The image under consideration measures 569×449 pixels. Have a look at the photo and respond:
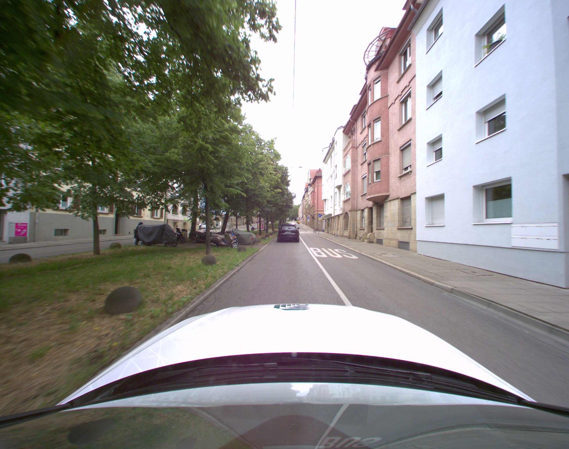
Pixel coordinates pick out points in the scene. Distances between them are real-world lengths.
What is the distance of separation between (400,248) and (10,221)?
25381 millimetres

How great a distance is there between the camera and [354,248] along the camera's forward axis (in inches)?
560

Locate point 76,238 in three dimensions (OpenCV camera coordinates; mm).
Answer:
(-18221, 1317, 18332)

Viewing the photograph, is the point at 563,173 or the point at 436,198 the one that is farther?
the point at 436,198

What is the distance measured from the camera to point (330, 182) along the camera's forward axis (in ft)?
115

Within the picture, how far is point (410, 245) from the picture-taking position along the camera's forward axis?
12.6m

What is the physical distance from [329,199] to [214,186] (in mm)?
28943

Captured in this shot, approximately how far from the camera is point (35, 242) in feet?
49.0

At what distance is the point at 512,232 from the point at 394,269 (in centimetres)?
352

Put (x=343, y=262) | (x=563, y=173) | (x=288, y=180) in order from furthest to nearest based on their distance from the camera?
(x=288, y=180) → (x=343, y=262) → (x=563, y=173)

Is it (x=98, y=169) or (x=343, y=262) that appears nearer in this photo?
(x=98, y=169)

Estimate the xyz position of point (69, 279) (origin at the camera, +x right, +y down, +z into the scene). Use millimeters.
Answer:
(-4764, 1219, 4641)

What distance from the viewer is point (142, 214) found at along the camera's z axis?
1038 inches

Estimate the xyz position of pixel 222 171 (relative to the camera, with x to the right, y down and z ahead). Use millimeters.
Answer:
(-2788, -2144, 9017)

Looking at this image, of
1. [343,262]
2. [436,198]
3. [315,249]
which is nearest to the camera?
[343,262]

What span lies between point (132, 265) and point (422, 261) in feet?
34.6

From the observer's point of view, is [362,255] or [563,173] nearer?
[563,173]

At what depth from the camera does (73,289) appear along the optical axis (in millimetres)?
4040

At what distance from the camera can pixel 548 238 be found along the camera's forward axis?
5.57 meters

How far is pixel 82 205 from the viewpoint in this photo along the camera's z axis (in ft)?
25.1

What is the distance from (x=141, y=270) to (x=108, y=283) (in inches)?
40.2

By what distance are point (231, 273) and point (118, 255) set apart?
17.9 ft

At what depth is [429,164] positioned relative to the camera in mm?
10413
